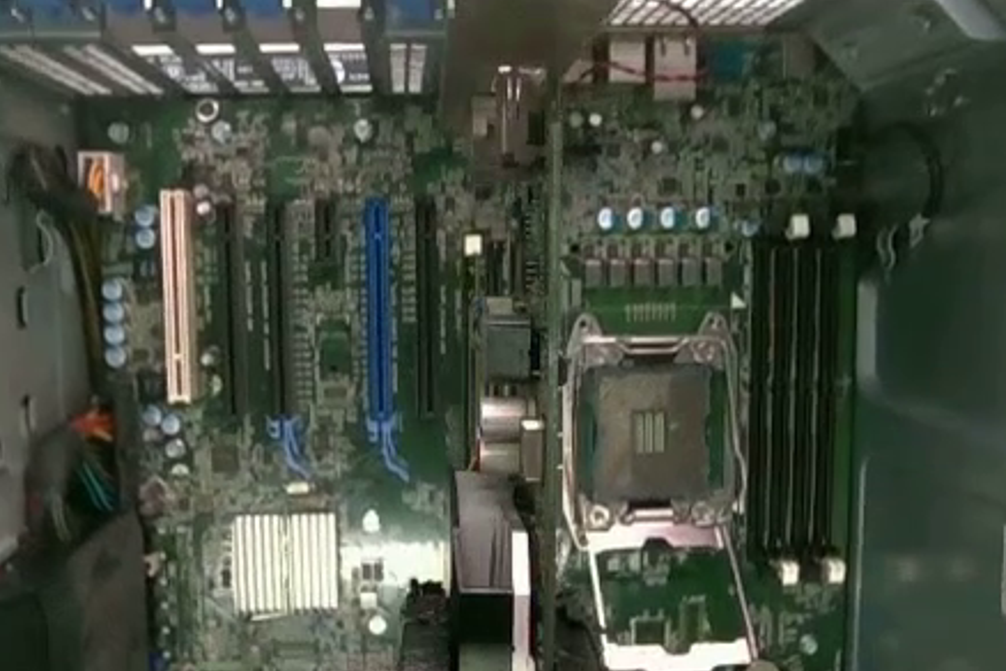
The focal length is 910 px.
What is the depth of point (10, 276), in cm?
31.2
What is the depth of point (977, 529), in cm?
30.7
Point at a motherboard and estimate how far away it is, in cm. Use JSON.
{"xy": [331, 295], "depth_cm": 38.2}
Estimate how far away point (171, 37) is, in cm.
27.4
